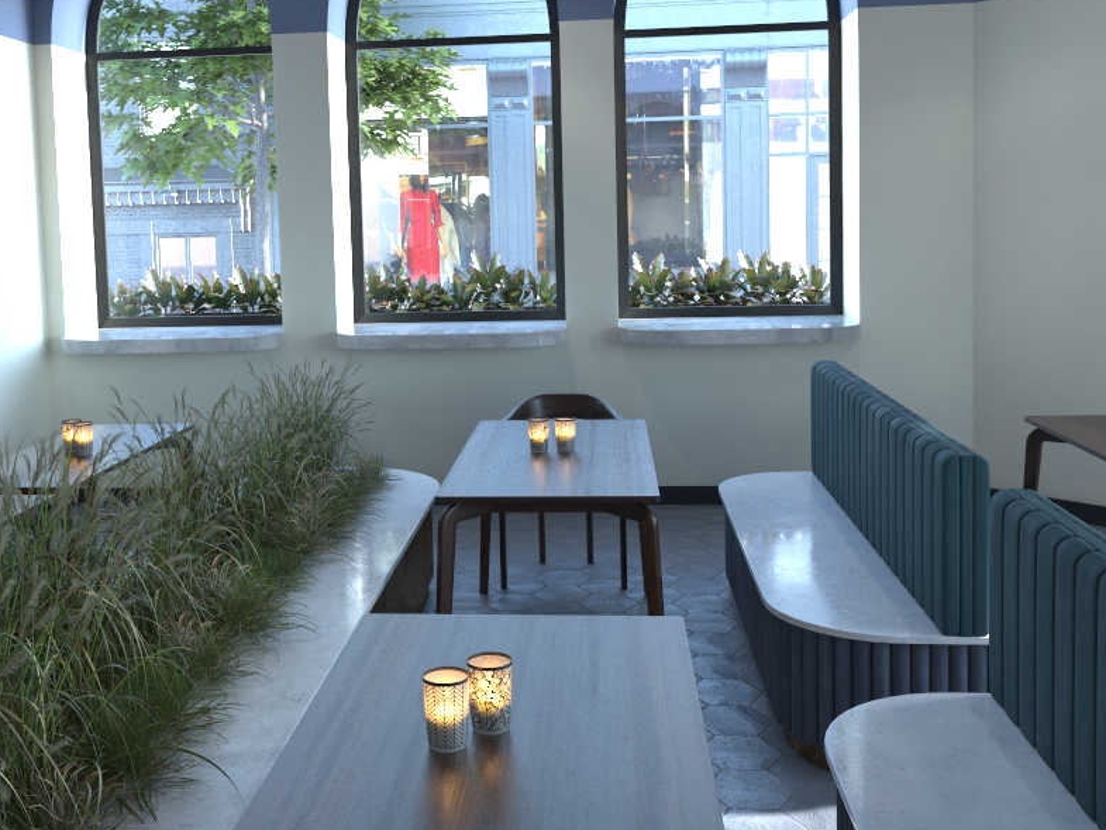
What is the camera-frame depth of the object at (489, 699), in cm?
213.0
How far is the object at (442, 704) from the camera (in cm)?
206.5
